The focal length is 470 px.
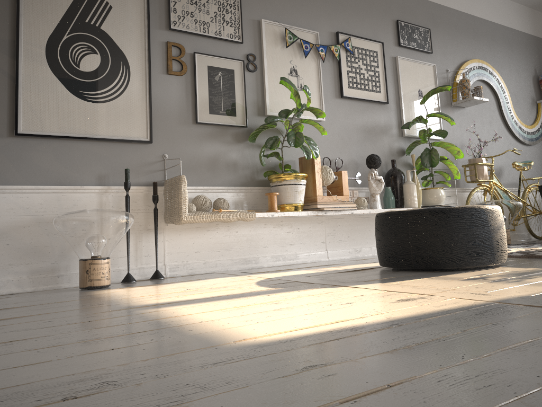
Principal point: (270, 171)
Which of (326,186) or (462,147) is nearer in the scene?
(326,186)

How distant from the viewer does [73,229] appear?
245 centimetres

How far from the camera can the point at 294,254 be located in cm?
364

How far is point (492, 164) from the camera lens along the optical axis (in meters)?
4.78

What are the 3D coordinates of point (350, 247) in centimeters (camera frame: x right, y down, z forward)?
(67, 64, 397)

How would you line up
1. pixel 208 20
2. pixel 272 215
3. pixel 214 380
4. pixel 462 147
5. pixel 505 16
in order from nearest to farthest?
pixel 214 380
pixel 272 215
pixel 208 20
pixel 462 147
pixel 505 16

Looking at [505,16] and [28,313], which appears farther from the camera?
[505,16]

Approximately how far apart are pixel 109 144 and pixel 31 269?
87 cm

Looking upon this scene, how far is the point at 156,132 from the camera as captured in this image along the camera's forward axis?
10.4ft

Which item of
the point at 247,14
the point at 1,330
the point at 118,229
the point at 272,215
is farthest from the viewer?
the point at 247,14

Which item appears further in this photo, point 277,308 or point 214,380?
point 277,308

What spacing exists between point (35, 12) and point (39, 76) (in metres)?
0.40

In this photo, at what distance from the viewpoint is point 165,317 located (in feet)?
5.06

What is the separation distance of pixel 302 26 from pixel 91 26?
69.8 inches

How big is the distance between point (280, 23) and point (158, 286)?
7.76 ft

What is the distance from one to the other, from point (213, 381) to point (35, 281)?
2202mm

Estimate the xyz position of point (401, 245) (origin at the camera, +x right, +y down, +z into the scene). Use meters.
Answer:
(0.72, 0.41, 2.58)

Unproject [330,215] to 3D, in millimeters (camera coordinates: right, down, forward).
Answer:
(477, 359, 3783)

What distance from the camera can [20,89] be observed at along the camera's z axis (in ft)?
9.00

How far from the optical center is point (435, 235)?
248cm

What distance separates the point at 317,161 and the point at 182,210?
3.86 feet

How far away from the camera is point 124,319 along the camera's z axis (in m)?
1.56

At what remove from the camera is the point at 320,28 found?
4127 mm
